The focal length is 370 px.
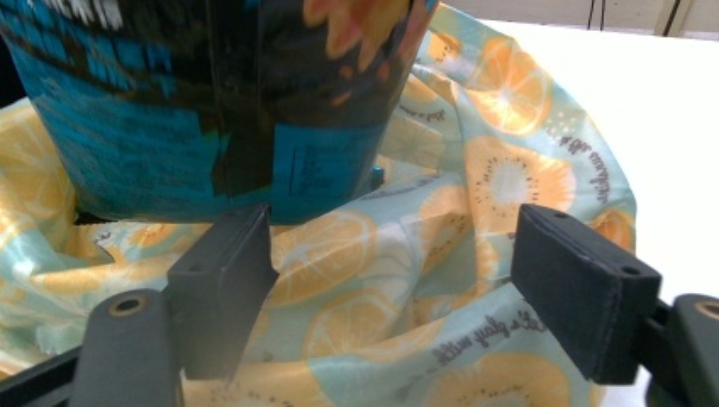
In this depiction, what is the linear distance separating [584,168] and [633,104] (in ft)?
0.724

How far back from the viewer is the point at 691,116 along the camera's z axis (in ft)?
0.877

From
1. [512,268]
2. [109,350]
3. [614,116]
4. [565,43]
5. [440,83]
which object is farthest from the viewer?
[565,43]

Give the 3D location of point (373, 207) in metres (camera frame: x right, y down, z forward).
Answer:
(0.006, 0.002, 0.136)

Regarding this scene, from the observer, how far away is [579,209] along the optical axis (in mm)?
125

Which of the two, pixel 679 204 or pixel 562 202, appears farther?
pixel 679 204

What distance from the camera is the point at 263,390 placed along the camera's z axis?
0.371ft

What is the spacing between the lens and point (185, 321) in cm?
6.6

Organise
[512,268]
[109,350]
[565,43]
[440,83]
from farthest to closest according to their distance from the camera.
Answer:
1. [565,43]
2. [440,83]
3. [512,268]
4. [109,350]

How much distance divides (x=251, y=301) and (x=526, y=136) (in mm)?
126

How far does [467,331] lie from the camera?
0.354 ft

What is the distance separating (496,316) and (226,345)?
0.077 metres

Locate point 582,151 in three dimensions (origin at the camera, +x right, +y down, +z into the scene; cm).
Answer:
(8.2, -1.9, 13.4)

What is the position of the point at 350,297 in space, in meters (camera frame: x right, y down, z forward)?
(-0.003, 0.033, 0.130)

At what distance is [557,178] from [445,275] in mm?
56

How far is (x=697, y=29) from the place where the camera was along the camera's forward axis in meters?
1.106

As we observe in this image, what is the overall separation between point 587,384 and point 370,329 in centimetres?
6.7

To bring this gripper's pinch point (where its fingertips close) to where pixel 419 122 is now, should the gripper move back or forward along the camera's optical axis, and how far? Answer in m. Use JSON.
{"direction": "forward", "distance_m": 0.101}

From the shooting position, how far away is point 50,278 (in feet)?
0.376

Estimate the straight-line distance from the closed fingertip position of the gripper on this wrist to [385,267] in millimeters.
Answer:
23

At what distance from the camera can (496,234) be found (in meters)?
0.130

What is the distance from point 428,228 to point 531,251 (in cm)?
5.0

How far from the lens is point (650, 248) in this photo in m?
0.203

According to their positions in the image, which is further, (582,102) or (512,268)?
(582,102)

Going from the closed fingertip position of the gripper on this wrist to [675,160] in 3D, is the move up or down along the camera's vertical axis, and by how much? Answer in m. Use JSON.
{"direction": "up", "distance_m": 0.035}

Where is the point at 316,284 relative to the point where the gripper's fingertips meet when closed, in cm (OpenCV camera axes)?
(-2.3, 2.1, 1.5)

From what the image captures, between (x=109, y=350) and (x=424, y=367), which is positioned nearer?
(x=109, y=350)
